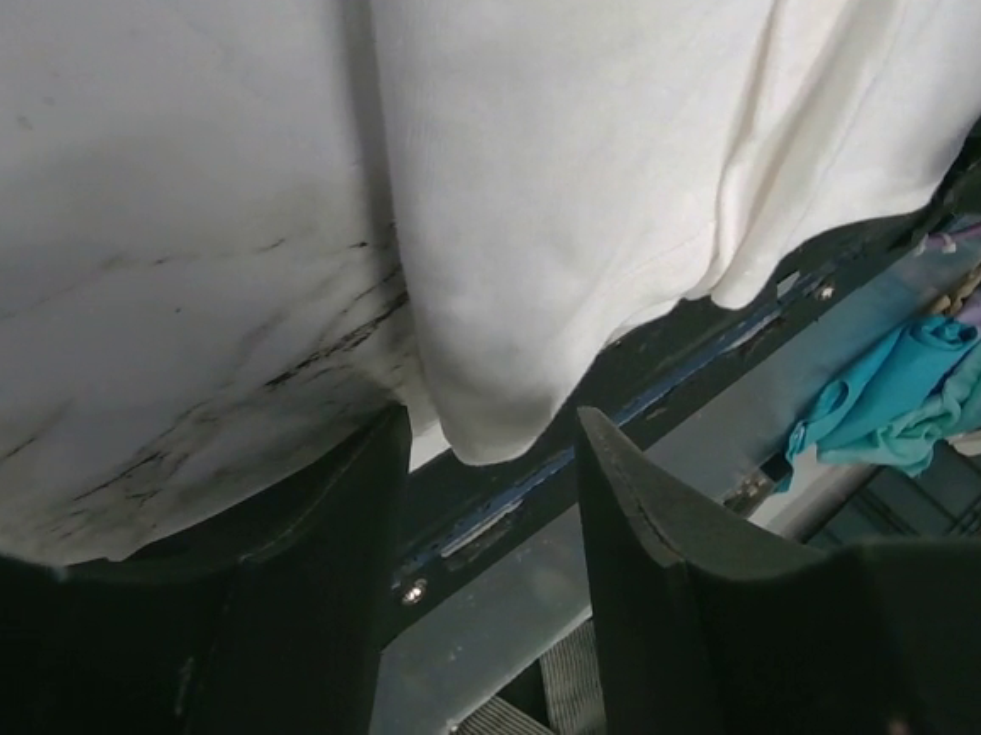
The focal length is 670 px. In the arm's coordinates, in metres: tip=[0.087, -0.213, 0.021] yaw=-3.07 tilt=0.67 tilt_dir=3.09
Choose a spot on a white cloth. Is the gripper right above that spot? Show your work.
White cloth: pixel (632, 107)
Spot straight below the gripper: (485, 419)
Gap right in the image: about 0.046 m
Gap up in the image: about 0.055 m
Image right, in the arm's axes = (cos(yaw), sin(yaw)) = (cos(-3.07), sin(-3.07)) = (-0.997, -0.072)
Image up, in the arm's axes = (-sin(yaw), cos(yaw)) = (0.072, -0.997)
Move = gap right * image right + gap up * image up = 0.046 * (-0.997, -0.072) + 0.055 * (0.072, -0.997) = (-0.042, -0.058) m
New position = tip + move = (0.087, -0.213) + (-0.042, -0.058) = (0.045, -0.271) m
Length of the move = sqrt((-0.042)^2 + (-0.058)^2) = 0.072 m
Lined up (within 0.02 m)? 0.072 >= 0.02, so no
